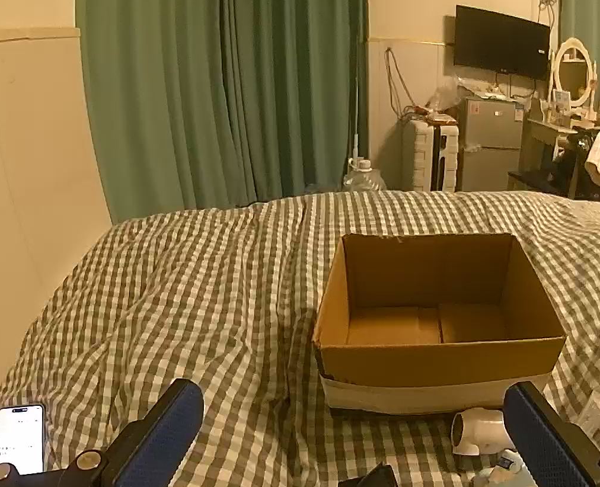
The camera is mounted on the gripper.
Range to the spot at column 519, row 427?
=> Approx. 8.2 cm.
Is the spot at column 160, row 435 at less than 5.4 cm from the camera? Reply YES or NO.
=> NO.
What's the distance between the spot at column 147, row 426 and the spot at column 174, row 446?
=> Approx. 1.1 cm.
